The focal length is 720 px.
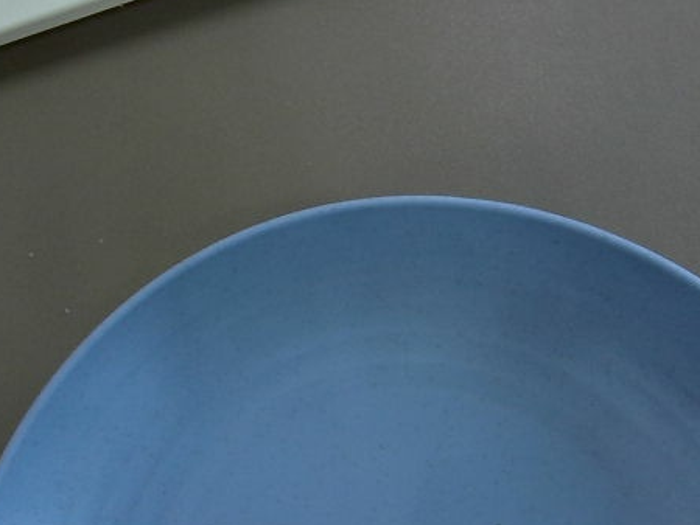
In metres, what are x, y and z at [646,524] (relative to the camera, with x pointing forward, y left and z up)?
(0.181, -0.072, -0.064)

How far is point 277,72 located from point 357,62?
0.026m

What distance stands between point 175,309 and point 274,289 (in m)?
0.027

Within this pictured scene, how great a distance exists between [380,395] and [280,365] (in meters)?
0.028

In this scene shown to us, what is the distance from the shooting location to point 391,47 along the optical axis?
0.233m

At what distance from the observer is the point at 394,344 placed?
19.8 centimetres

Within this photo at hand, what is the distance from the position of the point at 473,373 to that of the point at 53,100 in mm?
166

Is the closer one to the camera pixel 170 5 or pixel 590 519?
pixel 590 519

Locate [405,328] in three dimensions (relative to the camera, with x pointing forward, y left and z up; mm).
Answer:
(198, -15, -18)

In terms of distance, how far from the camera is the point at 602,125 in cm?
21.8

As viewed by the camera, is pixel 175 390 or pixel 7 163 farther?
pixel 7 163

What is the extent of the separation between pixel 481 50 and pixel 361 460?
13.1 cm

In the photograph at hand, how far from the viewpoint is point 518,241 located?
0.599 ft

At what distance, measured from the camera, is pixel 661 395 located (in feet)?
0.599

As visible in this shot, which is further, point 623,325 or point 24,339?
point 24,339

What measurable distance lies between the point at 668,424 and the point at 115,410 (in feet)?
0.462

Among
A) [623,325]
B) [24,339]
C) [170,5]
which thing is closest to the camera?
[623,325]

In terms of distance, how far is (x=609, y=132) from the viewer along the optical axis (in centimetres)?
21.7

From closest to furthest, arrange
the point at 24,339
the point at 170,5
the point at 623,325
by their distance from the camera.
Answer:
1. the point at 623,325
2. the point at 24,339
3. the point at 170,5

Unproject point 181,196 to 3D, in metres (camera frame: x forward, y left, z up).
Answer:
(0.227, 0.054, 0.021)

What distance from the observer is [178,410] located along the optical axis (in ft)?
0.637

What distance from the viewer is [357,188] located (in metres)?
0.221

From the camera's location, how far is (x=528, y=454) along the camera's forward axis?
18.9cm
